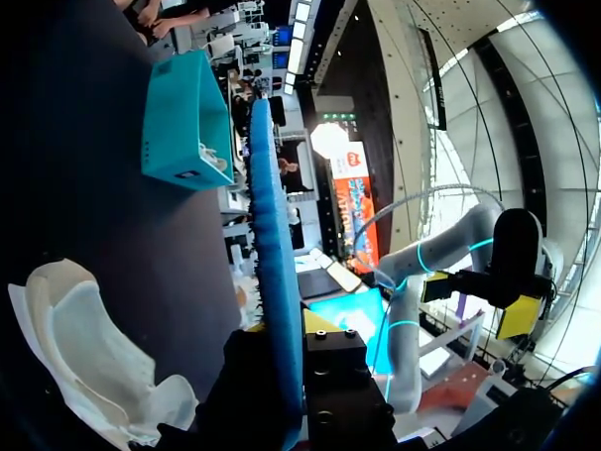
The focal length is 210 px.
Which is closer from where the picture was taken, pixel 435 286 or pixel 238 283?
pixel 435 286

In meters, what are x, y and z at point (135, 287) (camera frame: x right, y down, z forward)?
(-0.284, 0.106, 0.267)

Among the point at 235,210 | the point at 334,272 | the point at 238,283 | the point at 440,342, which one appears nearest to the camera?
the point at 238,283

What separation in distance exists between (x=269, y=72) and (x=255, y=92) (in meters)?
3.81

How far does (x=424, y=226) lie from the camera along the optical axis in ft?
16.39

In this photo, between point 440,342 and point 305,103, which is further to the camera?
point 305,103

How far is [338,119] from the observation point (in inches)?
234.26

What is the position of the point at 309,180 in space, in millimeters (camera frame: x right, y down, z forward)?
(294, -1387, 6430)

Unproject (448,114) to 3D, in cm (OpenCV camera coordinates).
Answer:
(372.1, -280.6, 373.4)

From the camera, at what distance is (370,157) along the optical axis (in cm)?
610.8

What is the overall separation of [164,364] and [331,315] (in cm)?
157.7

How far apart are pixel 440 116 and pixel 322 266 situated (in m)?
5.65

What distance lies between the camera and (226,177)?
581 millimetres

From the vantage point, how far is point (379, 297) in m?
1.70

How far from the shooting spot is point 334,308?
66.73 inches

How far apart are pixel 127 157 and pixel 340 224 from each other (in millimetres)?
6449

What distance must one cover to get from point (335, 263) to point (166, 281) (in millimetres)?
6561

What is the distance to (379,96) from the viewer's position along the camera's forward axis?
493.5 centimetres

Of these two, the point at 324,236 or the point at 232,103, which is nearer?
the point at 232,103

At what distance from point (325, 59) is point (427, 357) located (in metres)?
8.34

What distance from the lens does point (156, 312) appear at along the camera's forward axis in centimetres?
31.1

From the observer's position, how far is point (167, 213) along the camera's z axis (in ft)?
1.44

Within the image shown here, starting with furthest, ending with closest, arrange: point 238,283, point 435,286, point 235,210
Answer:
point 235,210 → point 238,283 → point 435,286
